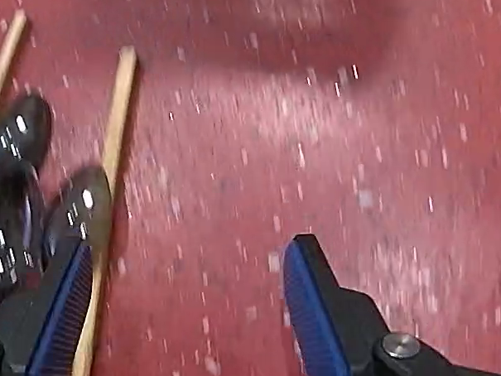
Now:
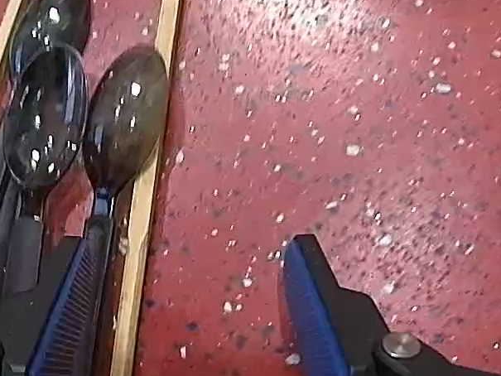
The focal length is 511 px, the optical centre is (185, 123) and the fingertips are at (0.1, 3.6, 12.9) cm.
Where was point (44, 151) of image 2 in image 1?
[6, 260]
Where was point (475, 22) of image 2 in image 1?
[406, 127]
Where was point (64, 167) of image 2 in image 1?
[23, 273]
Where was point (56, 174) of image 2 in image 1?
[17, 279]
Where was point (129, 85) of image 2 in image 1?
[80, 198]
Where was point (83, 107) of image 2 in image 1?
[39, 218]
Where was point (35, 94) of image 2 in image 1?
[2, 203]
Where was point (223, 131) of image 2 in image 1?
[162, 241]
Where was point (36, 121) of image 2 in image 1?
out of view
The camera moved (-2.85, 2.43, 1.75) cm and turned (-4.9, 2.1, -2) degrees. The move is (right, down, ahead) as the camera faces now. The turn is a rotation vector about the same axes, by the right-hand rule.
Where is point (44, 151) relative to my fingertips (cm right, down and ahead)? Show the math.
Same point in image 1: (6, 260)
Lens distortion: too large to triangulate
Estimated depth ~ 16.3 cm
Right of the camera = (x - centre x) * depth / focal length = (44 - 185) * 16.3 / 511 = -4.5 cm
Down from the camera = (y - centre y) * depth / focal length = (151 - 123) * 16.3 / 511 = 0.9 cm
From the fingertips = (right, down, depth) - fingertips = (-4.5, 0.9, 16.3) - (0.1, 3.6, 12.9) = (-4.6, -2.7, 3.4) cm
Between the fingers? no
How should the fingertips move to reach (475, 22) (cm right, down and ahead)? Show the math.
Same point in image 1: (406, 127)
Lens distortion: too large to triangulate
Estimated depth ~ 15.5 cm
Right of the camera ~ 10.1 cm
Down from the camera ~ -3.5 cm
From the fingertips = (right, down, depth) - fingertips = (10.1, -3.5, 15.5) - (0.1, 3.6, 12.9) = (10.0, -7.1, 2.6) cm
Between the fingers? no
